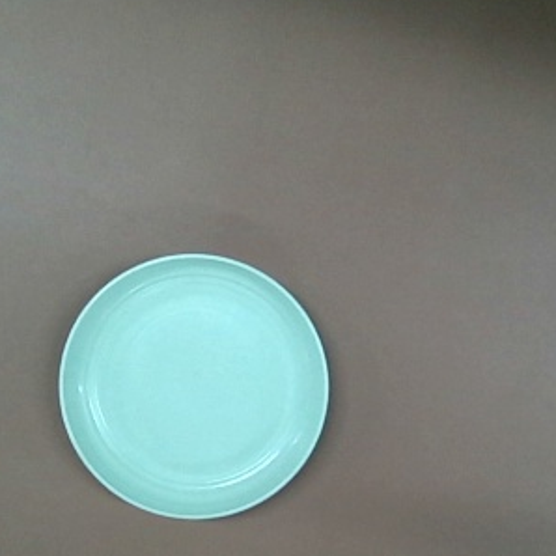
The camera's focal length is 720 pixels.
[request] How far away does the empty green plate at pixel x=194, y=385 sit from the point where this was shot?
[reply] 55.4cm
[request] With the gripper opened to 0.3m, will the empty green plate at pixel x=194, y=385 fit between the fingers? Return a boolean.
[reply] True
